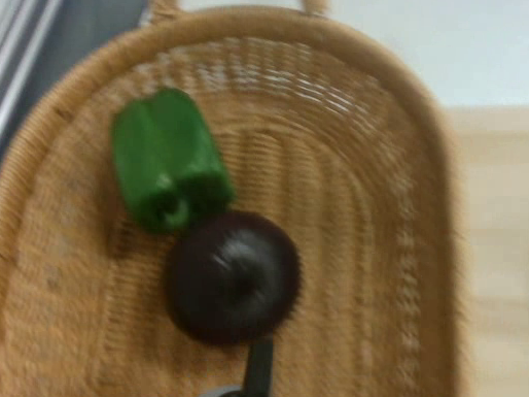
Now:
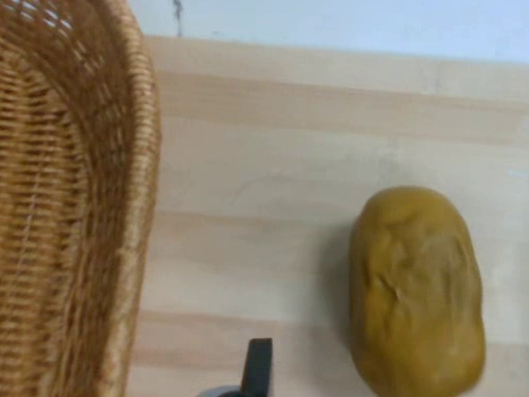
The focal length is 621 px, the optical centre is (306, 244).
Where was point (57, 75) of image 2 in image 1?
[338, 144]
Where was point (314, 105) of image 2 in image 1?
[518, 145]
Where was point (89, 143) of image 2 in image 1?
[367, 188]
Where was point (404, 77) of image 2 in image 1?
out of view
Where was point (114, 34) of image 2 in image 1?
[414, 107]
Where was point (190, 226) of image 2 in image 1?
hidden
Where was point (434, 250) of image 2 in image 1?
out of view
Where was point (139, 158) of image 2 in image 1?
[452, 180]
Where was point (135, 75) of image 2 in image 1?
[437, 130]
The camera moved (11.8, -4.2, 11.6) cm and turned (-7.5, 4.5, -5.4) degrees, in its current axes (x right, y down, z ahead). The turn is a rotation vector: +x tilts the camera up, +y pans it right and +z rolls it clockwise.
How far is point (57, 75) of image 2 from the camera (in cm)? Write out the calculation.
Same point in image 1: (338, 144)
Lens distortion: small
Corrected for the turn = (338, 144) rotated by (7.5, -4.5, 5.4) degrees = (303, 60)
Shift in x = 303 - 57 = 246 px
Pixels from centre = 303 - 306 = -3 px
Depth = (focal length × move right - pixels from centre × move ahead) / shift = (621 × 11.8 - (-3) × 11.6) / 246 = (7327.8 - (-34.8)) / 246 = 7362.6 / 246 = 29.9 cm
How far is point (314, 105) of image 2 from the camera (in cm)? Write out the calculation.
Same point in image 1: (518, 145)
Lens distortion: small
Corrected for the turn = (518, 145) rotated by (7.5, -4.5, 5.4) degrees = (482, 81)
Shift in x = 482 - 314 = 168 px
Pixels from centre = 482 - 306 = 176 px
Depth = (focal length × move right - pixels from centre × move ahead) / shift = (621 × 11.8 - 176 × 11.6) / 168 = (7327.8 - 2041.6) / 168 = 5286.2 / 168 = 31.5 cm
